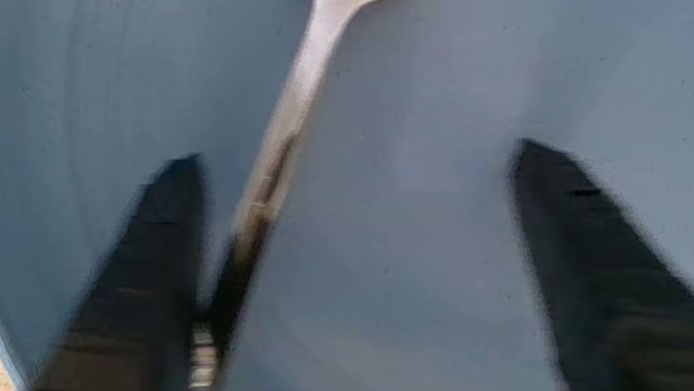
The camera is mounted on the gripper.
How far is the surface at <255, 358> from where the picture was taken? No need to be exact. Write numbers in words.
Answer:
thirteen centimetres
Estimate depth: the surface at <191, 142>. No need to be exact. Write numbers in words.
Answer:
twelve centimetres
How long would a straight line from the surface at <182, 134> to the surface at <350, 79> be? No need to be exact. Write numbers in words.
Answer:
three centimetres
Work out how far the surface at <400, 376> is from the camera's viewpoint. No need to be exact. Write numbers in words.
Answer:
thirteen centimetres
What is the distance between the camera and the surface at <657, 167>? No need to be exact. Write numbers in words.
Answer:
thirteen centimetres
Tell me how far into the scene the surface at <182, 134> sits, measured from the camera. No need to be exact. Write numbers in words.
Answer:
twelve centimetres
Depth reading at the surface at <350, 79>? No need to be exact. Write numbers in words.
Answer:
twelve centimetres
